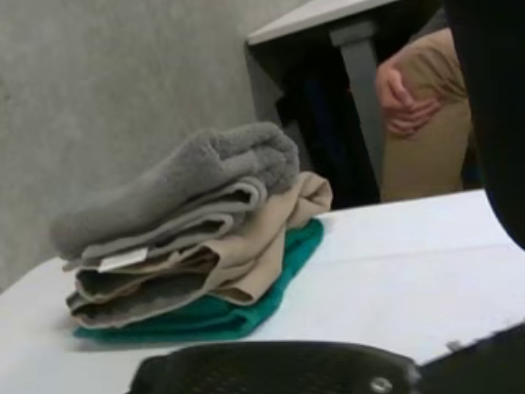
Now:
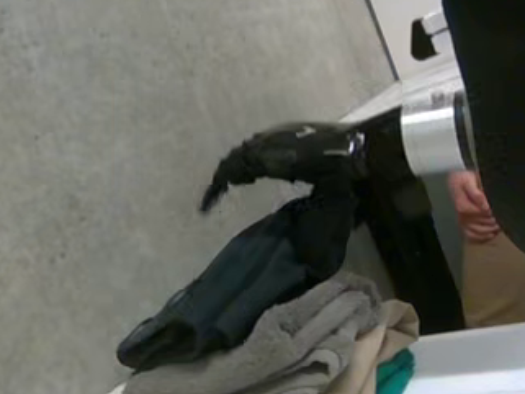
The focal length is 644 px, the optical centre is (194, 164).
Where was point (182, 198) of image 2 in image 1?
[112, 84]
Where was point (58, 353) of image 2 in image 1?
out of view
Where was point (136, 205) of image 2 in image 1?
[65, 88]
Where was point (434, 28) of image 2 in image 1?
out of view
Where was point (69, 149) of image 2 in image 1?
out of view
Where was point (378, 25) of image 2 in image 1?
out of view
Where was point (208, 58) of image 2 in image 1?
out of view
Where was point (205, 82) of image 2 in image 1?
out of view
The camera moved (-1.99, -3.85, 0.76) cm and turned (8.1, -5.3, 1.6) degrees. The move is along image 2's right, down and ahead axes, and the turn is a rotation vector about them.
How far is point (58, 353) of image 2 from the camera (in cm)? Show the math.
Match in image 1: out of view, so can't triangulate
Depth ≈ 88.1 cm
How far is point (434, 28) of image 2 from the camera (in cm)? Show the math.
Match in image 1: out of view, so can't triangulate
Depth ≈ 197.6 cm
